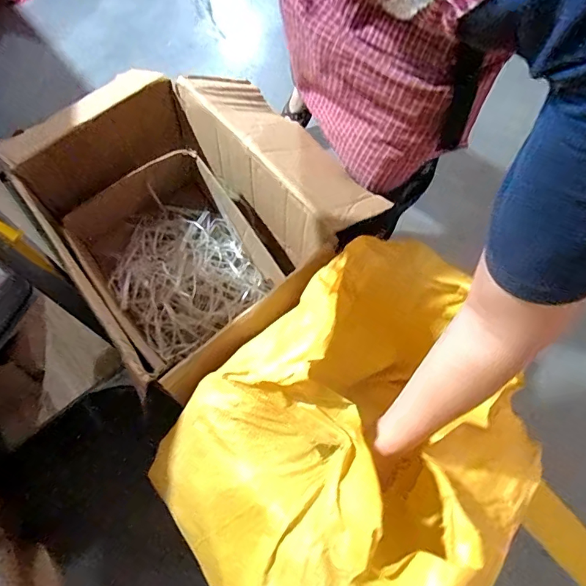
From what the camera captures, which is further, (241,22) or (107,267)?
(241,22)

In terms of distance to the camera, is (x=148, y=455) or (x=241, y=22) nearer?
(x=148, y=455)

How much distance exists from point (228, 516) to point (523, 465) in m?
0.366

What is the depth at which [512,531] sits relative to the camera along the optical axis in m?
0.511

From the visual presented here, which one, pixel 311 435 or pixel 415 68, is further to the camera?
pixel 415 68

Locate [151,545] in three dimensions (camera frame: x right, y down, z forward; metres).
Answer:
(-0.314, 0.562, 0.964)

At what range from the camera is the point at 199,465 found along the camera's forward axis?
513 mm

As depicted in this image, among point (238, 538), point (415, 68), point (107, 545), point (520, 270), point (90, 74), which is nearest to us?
point (520, 270)

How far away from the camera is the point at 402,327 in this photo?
735mm

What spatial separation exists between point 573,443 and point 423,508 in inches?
35.19

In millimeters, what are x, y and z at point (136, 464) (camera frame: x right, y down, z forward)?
(-365, 399, 1009)

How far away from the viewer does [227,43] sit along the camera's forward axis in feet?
5.390

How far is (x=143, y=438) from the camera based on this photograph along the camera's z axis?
1.027m

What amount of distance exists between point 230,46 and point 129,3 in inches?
15.43

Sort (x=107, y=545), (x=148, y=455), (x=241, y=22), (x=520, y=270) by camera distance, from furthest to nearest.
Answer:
(x=241, y=22) → (x=148, y=455) → (x=107, y=545) → (x=520, y=270)

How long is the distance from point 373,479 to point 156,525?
730mm

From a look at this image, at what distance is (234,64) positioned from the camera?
164.8 cm

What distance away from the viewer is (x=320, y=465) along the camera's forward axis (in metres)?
0.492

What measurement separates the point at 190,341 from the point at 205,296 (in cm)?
8.3

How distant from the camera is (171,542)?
0.978 metres

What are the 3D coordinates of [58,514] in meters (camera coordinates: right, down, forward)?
(-0.487, 0.460, 0.889)

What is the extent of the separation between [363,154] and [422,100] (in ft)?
0.486

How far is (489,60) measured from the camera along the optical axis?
545 mm
